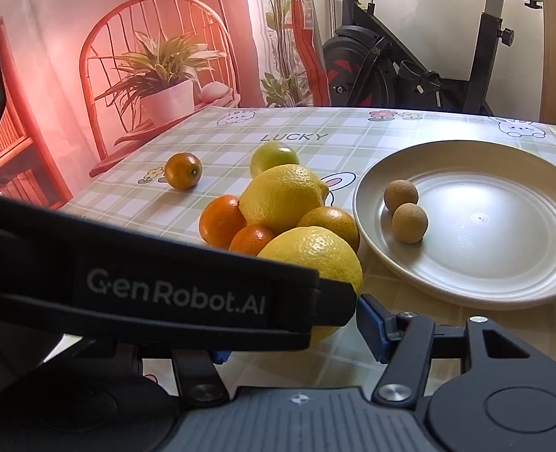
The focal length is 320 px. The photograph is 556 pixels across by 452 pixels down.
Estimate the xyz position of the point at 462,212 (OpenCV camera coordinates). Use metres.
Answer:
(0.140, -0.010, 0.215)

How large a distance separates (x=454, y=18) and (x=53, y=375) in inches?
55.41

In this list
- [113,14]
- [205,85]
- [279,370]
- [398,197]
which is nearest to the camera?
[279,370]

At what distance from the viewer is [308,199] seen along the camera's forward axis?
0.704ft

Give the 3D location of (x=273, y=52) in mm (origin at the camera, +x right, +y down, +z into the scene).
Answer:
(-23, -552, 920)

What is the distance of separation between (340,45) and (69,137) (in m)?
1.03

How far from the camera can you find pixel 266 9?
82.2 centimetres

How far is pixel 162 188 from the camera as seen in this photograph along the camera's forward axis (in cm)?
37.1

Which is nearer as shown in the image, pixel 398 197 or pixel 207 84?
pixel 398 197

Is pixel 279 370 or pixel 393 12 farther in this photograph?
pixel 393 12

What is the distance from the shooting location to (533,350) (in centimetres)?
5.7

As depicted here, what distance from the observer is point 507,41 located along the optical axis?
598mm

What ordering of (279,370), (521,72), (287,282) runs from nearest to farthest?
(287,282) < (279,370) < (521,72)

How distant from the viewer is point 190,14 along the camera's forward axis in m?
0.64

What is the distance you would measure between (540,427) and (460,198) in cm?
22.6

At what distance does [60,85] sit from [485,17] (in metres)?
1.07

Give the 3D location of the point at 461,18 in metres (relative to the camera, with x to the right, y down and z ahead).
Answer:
(0.689, -0.801, 0.895)

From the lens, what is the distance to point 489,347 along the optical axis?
0.07 meters

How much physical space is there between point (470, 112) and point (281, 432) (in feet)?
3.50

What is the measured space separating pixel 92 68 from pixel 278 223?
62.4 cm

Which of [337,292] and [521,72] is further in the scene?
[521,72]

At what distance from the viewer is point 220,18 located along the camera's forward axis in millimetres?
696

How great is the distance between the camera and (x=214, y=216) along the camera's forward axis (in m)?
0.24
